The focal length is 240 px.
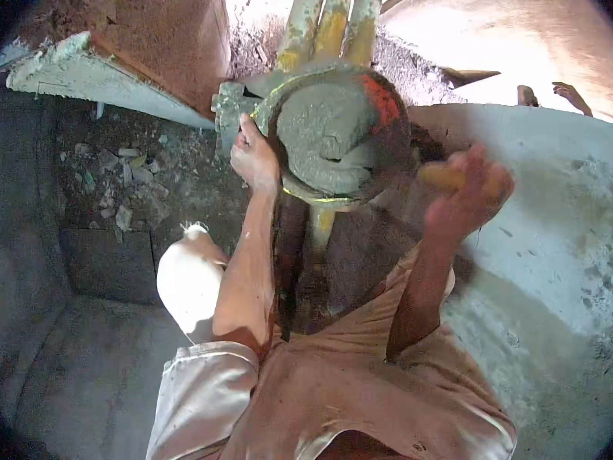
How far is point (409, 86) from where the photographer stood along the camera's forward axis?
1899 mm

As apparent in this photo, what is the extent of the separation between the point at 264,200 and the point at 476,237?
0.64 meters

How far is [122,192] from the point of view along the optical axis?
5.104 ft

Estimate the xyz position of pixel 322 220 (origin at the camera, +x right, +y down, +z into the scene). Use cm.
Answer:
(4.4, -2.7, 66.6)

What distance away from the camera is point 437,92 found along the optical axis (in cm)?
200.6

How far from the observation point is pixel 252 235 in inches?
12.89

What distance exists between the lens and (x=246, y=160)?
14.31 inches

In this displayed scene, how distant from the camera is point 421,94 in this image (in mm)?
1967

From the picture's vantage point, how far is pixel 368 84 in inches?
15.47

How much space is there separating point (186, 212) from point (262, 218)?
1867 mm

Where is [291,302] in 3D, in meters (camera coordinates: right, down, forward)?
(-0.046, 0.214, 0.679)

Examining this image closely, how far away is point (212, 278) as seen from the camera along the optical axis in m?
0.28

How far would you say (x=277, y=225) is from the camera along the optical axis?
656 mm

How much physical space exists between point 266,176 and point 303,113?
0.17 metres

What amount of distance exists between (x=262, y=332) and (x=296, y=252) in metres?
0.42

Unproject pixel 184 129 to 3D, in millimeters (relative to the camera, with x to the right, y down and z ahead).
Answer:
(-986, -807, 1586)
